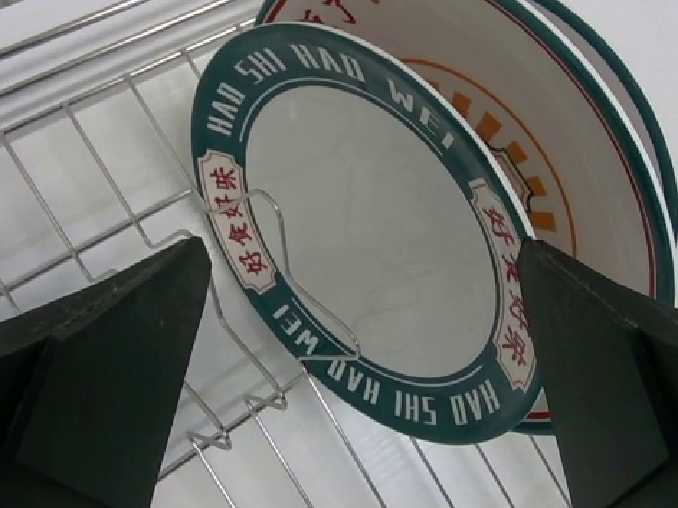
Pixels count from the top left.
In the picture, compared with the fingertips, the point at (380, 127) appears higher.
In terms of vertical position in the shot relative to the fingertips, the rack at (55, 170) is further up.
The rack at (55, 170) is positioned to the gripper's left.
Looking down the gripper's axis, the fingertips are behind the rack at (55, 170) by 9.8 cm.
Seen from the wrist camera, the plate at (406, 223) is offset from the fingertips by 1.5 cm to the right.
